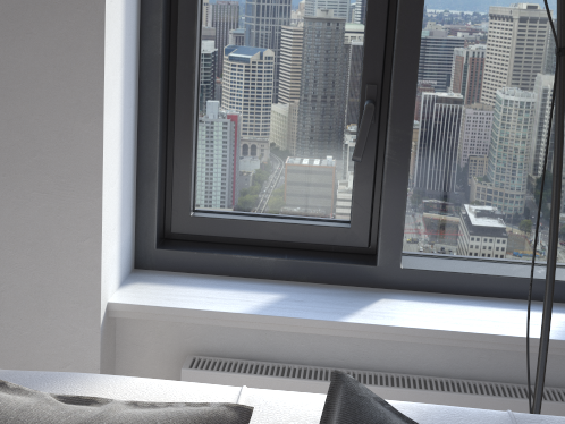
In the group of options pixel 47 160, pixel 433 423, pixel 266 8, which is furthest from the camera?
pixel 266 8

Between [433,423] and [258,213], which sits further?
[258,213]

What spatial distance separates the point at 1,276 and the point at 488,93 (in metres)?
1.27

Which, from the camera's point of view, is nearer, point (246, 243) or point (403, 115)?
point (403, 115)

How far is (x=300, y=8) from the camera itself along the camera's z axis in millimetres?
2539

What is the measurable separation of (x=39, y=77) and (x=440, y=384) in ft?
3.80

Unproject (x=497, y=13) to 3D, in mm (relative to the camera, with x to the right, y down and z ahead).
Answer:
(528, -489, 2504)

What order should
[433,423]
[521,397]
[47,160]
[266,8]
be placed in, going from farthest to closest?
1. [266,8]
2. [521,397]
3. [47,160]
4. [433,423]

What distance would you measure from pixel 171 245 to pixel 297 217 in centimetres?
34

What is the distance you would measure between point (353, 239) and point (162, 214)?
0.50 m

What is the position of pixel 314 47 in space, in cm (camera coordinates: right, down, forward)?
(8, -42, 256)

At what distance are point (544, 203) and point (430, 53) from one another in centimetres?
48

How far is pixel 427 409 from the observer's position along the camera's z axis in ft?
5.02

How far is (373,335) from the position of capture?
230 cm

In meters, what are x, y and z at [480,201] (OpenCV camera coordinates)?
(0.51, -0.03, 2.61)

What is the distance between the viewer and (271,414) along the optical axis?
1.48 meters

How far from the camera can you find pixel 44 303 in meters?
2.27

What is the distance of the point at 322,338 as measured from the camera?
2393 mm

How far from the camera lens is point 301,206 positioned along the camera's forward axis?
8.69 feet

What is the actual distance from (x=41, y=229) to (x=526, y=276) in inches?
46.9

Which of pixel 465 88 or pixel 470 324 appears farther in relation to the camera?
pixel 465 88

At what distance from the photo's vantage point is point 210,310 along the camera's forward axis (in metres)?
2.31

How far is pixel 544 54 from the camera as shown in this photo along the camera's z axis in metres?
2.52
